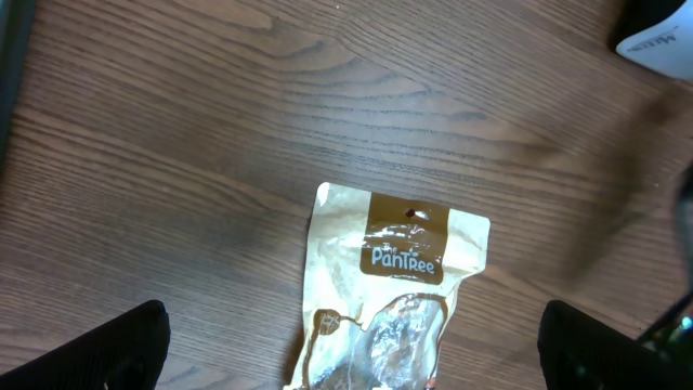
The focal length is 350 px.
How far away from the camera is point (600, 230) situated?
0.333 meters

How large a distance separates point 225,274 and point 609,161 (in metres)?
0.354

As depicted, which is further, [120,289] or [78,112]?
[120,289]

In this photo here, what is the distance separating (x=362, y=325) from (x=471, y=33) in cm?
25.1

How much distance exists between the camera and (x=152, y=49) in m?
0.245

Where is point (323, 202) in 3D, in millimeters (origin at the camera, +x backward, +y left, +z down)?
(-280, 20, 5)

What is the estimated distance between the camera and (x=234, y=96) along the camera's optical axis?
260 millimetres

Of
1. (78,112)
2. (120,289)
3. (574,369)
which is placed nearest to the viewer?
(574,369)

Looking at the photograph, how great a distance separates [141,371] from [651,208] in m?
0.429

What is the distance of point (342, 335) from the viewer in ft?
0.932

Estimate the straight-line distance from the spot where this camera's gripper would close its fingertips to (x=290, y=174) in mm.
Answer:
193

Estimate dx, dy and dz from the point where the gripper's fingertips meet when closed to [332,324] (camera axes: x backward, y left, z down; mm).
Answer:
(-189, 11, 70)

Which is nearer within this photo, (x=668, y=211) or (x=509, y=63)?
(x=509, y=63)

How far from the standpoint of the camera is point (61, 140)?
0.246 metres

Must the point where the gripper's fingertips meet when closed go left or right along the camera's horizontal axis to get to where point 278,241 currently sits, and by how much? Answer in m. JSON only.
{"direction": "left", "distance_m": 0.055}

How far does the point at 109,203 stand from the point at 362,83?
209mm

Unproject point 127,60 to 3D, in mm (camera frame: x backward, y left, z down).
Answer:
(-244, 155, -95)

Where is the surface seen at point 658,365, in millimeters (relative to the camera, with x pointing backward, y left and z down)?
(-64, -57, 31)

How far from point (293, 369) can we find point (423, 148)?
220 millimetres

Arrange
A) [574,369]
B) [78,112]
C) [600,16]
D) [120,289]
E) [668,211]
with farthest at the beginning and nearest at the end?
1. [668,211]
2. [600,16]
3. [120,289]
4. [78,112]
5. [574,369]

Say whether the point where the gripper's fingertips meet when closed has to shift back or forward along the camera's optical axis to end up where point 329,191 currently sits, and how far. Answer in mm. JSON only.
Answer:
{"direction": "forward", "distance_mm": 186}

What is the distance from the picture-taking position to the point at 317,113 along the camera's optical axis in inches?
10.69

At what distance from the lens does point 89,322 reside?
27.1 cm

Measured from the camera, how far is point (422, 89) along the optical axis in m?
0.282

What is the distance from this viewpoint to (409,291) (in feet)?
0.914

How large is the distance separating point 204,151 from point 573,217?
1.077 ft
